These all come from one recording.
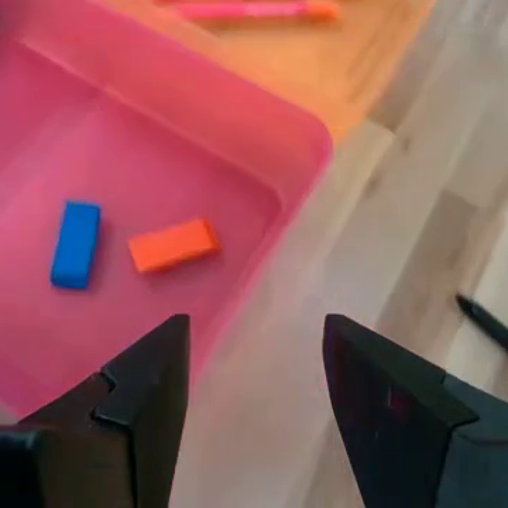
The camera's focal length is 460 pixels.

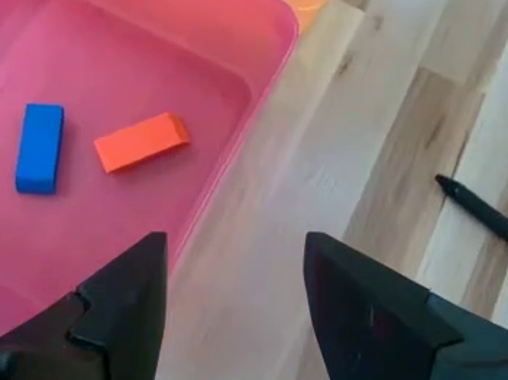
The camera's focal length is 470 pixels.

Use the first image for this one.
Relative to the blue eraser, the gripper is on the right.
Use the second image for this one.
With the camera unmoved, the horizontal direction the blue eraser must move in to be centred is right.
